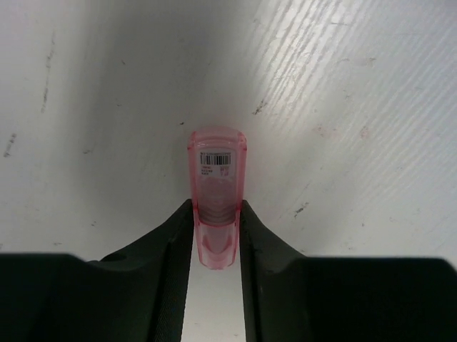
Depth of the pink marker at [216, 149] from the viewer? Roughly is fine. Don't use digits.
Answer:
twelve centimetres
